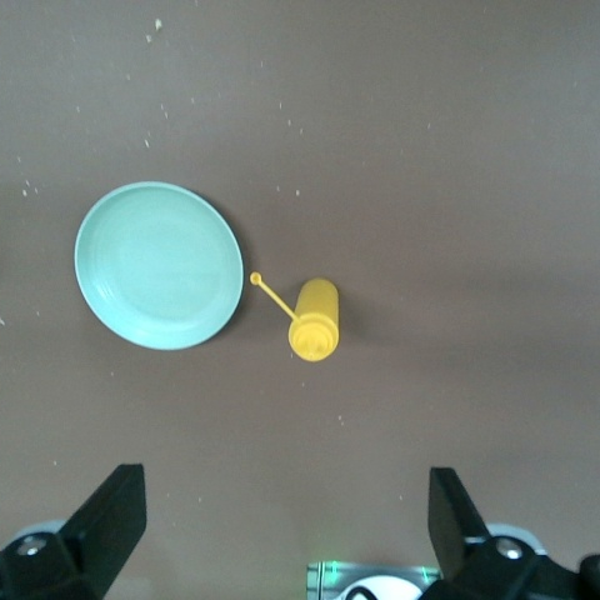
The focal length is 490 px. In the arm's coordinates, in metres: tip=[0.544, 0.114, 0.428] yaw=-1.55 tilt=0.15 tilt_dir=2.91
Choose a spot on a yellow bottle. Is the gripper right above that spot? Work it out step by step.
Yellow bottle: pixel (314, 319)
Spot straight below the gripper: (325, 259)
Error right in the image ~ -0.007 m
Error up in the image ~ -0.031 m
Image right, in the arm's axes = (cos(yaw), sin(yaw)) = (cos(-1.55), sin(-1.55)) = (0.021, -1.000)
Image up, in the arm's axes = (-sin(yaw), cos(yaw)) = (1.000, 0.021)
Move = error right * image right + error up * image up = -0.007 * (0.021, -1.000) + (-0.031) * (1.000, 0.021) = (-0.031, 0.006) m
New position = tip + move = (0.544, 0.114) + (-0.031, 0.006) = (0.513, 0.120) m
Length of the move = sqrt((-0.031)**2 + 0.006**2) = 0.032 m
Lined up (within 0.02 m)? 0.032 >= 0.02, so no
